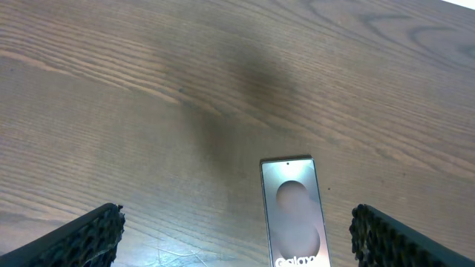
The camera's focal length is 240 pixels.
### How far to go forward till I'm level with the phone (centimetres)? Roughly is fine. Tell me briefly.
18 cm in the pointing direction.

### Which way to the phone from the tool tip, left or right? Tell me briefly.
From what I can see, right.

